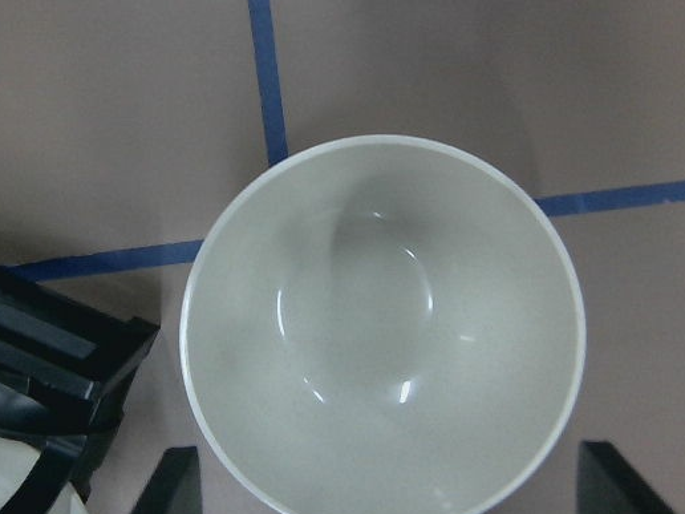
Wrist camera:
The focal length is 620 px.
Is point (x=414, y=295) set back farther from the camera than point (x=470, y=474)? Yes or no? yes
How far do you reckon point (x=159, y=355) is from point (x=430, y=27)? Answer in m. about 0.202 m
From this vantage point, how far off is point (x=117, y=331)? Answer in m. about 0.274 m
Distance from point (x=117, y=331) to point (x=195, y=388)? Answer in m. about 0.064 m
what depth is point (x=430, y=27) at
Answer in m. about 0.284 m
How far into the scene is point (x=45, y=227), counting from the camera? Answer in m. about 0.288 m
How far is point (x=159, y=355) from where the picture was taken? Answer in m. about 0.298 m
